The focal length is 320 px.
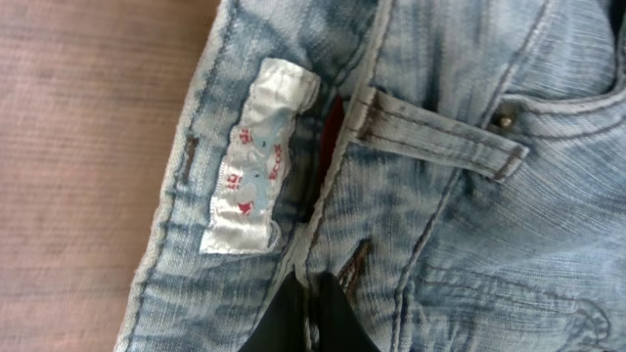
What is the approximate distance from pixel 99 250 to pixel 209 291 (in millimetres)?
33

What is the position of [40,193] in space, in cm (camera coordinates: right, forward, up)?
(-6.5, 7.5, -0.4)

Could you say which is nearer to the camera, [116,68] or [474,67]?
[116,68]

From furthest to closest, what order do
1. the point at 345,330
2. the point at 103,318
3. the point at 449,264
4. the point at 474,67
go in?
the point at 449,264, the point at 474,67, the point at 103,318, the point at 345,330

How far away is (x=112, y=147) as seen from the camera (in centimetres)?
7.8

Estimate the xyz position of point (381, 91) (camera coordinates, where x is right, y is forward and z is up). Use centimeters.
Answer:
(2.3, 10.7, 2.9)

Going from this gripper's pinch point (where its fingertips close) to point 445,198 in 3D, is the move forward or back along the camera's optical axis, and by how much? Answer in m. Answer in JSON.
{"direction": "forward", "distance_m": 0.032}

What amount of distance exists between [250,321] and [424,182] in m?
0.080

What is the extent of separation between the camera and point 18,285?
0.078 m

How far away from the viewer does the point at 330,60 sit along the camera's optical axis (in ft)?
0.324

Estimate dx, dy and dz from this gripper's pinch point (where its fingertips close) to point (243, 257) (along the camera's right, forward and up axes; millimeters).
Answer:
(-21, 5, 8)

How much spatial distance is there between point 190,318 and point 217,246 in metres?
0.025

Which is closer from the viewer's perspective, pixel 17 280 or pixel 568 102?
pixel 17 280

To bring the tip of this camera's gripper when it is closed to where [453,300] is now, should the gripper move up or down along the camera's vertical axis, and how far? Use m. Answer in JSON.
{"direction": "down", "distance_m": 0.022}

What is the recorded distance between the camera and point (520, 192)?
0.134 metres

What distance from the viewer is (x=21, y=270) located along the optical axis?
78mm

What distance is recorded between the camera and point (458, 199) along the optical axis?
0.129 m

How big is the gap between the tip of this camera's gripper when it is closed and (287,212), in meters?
0.025

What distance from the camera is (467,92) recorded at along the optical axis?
117 mm

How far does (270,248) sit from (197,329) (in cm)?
3.4

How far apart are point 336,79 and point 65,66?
7.1 cm

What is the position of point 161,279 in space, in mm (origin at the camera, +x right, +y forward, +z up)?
(-44, 92, -30)

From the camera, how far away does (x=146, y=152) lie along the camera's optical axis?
0.265 ft

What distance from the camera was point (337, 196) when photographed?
0.360 feet

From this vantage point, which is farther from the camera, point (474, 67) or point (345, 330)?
point (474, 67)

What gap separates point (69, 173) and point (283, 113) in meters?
0.056

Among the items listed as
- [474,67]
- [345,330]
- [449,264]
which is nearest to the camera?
[345,330]
